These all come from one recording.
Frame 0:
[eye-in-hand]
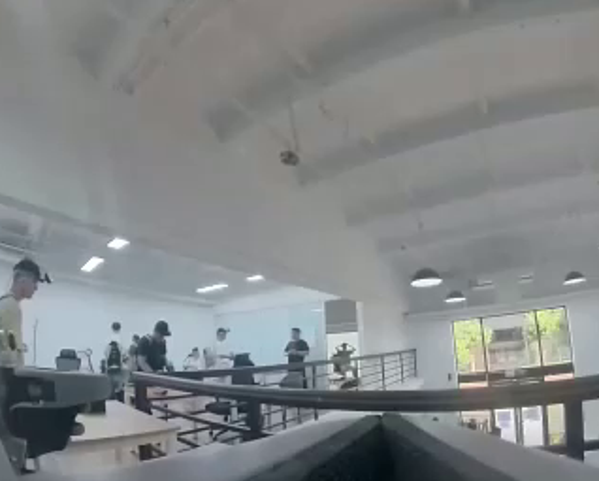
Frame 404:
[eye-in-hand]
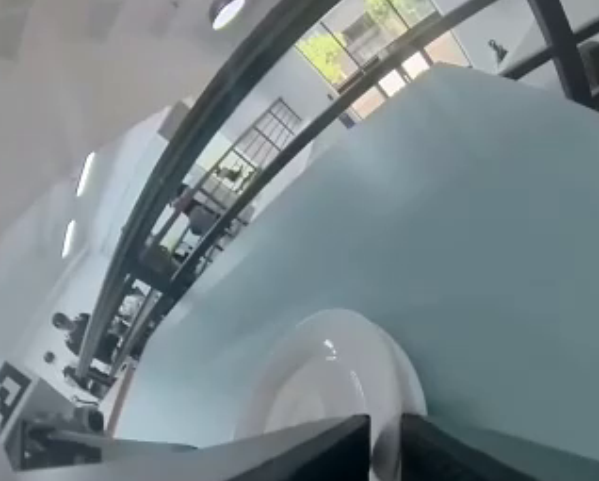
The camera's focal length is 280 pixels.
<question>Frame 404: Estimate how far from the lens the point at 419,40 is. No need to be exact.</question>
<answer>About 0.5 metres.</answer>
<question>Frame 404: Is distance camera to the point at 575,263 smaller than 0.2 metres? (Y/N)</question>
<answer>Y.</answer>
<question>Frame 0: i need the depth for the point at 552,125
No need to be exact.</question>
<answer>About 2.6 metres.</answer>
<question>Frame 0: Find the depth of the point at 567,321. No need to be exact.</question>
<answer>About 4.5 metres.</answer>
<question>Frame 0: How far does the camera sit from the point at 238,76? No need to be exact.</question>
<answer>About 2.8 metres.</answer>
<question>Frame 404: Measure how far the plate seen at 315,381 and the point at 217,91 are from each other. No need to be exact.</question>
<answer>About 0.7 metres.</answer>
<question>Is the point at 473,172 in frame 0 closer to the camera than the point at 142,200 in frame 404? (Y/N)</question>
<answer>N.</answer>
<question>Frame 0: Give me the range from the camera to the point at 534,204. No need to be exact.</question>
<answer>About 3.9 metres.</answer>
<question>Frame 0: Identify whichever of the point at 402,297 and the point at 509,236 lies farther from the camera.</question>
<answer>The point at 402,297.</answer>
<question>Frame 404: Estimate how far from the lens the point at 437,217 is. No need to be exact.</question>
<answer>About 0.2 metres.</answer>
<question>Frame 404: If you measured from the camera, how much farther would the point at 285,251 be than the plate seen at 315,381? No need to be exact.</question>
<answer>About 0.2 metres.</answer>
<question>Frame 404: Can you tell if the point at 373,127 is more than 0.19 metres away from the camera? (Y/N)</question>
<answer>Y.</answer>
